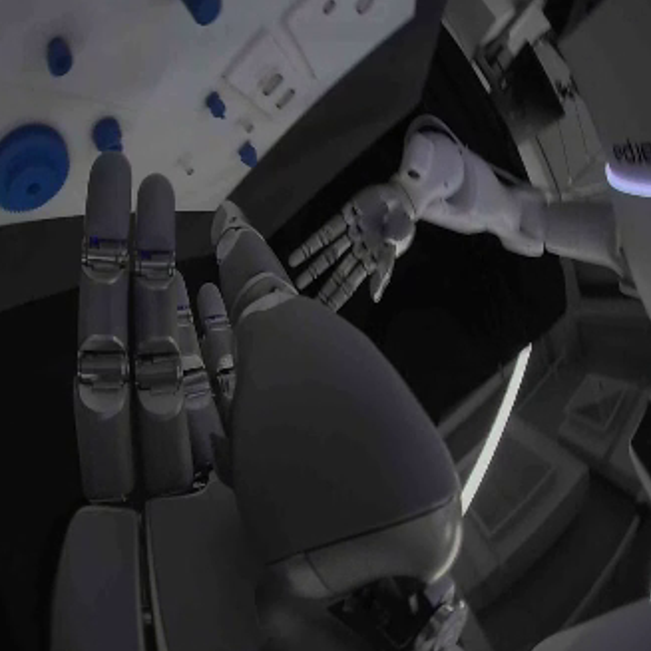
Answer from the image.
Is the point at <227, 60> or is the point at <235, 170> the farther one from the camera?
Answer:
The point at <235, 170>.
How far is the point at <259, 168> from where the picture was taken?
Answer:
15.1 inches.
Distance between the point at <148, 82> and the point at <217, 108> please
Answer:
2.9 inches.
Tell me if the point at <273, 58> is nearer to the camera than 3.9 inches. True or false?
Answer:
False.
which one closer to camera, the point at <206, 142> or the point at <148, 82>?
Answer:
The point at <148, 82>.
